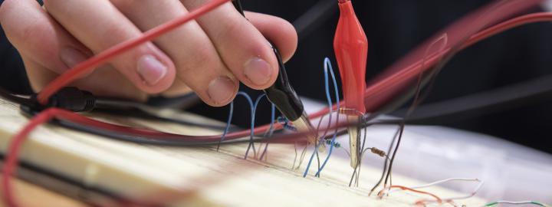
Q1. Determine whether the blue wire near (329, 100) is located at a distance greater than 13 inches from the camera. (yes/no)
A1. no

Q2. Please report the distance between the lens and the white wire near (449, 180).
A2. Around 9.8 inches.

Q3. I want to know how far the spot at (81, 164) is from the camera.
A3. I'd estimate 6.4 inches.

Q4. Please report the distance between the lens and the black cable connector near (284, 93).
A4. Roughly 8.6 inches from the viewpoint.

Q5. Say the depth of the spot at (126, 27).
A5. Its depth is about 8.8 inches.

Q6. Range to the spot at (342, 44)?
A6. About 8.5 inches from the camera.

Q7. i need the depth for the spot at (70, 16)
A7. Close to 9.0 inches.

